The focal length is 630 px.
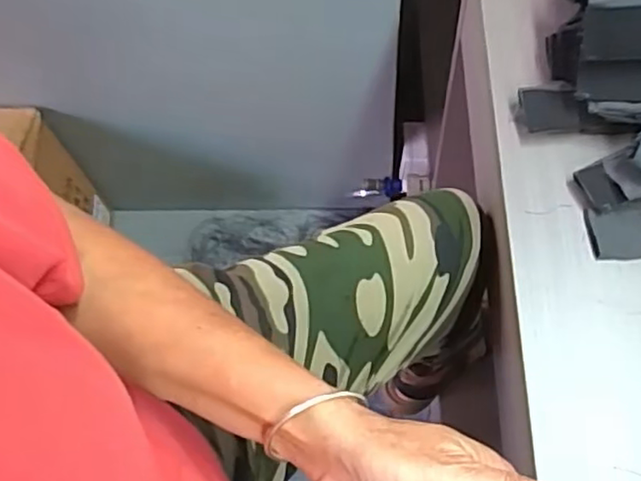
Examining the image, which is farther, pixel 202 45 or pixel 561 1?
pixel 202 45

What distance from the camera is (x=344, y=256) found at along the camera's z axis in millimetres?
513

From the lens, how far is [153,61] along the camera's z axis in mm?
1066

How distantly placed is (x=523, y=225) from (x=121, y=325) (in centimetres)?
30.3

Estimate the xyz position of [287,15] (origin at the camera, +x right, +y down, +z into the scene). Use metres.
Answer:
(-0.038, -0.310, 0.952)

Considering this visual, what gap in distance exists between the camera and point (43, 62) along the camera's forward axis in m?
1.080

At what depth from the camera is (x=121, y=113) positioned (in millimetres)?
1167

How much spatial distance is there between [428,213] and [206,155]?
2.588ft

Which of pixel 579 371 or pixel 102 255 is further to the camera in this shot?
pixel 579 371

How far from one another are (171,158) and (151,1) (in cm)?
34.7

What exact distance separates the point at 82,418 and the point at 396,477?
13.1 centimetres

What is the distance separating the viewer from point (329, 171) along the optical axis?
49.45 inches

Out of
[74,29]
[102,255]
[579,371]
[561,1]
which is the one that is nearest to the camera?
[102,255]

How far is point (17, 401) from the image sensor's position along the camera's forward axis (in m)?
0.228

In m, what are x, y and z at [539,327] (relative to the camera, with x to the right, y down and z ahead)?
(0.167, 0.066, 0.454)

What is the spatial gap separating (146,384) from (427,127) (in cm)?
93.2

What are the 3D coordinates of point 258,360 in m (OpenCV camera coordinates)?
(-0.030, 0.062, 0.324)

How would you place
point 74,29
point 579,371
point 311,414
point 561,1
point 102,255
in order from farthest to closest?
point 74,29 → point 561,1 → point 579,371 → point 102,255 → point 311,414

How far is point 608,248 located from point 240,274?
0.952ft

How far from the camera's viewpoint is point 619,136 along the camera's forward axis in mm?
507

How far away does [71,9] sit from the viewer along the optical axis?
991 millimetres

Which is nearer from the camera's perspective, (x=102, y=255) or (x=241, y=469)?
(x=102, y=255)

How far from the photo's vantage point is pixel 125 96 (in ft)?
3.726
